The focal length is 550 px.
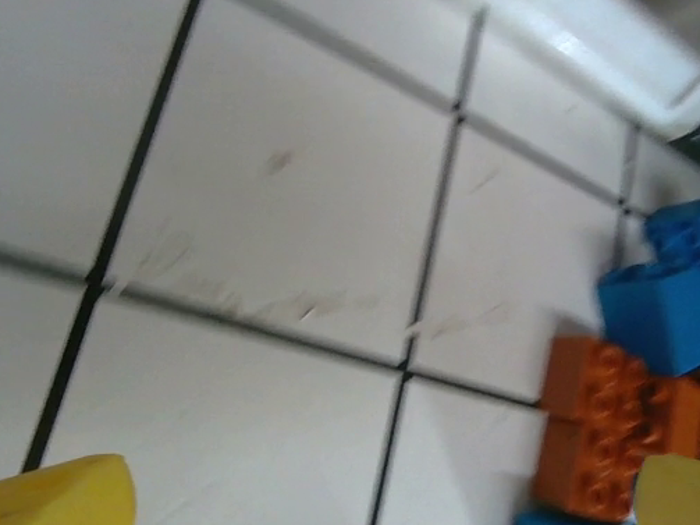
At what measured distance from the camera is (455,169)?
208 mm

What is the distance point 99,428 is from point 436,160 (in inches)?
5.50

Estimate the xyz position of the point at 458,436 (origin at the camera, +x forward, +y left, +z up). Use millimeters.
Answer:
(194, -39, -62)

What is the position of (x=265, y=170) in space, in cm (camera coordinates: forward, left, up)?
(17.3, 2.6, 2.8)

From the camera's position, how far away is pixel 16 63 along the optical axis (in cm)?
14.5

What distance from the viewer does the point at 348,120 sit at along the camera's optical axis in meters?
0.188

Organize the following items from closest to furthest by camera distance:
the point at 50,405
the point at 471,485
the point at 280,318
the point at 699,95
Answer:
the point at 50,405, the point at 280,318, the point at 471,485, the point at 699,95

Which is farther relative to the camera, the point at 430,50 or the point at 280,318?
the point at 430,50

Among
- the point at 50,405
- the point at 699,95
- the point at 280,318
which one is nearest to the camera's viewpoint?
the point at 50,405

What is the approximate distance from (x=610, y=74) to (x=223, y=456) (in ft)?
0.631

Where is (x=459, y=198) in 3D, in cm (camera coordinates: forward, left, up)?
(20.7, -4.2, 2.4)

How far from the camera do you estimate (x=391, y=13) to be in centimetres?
20.2

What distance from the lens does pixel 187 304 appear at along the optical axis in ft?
0.515

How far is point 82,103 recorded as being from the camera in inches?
5.96

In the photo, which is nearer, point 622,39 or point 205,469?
point 205,469

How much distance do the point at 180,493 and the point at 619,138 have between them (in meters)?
0.237

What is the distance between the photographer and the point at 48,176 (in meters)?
0.145

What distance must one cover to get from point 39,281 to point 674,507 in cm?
14.5

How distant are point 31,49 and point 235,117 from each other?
55mm

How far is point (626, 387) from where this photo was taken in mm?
207

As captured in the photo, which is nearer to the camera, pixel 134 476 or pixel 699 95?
pixel 134 476

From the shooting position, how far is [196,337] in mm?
157

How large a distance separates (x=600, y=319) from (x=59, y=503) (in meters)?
0.218
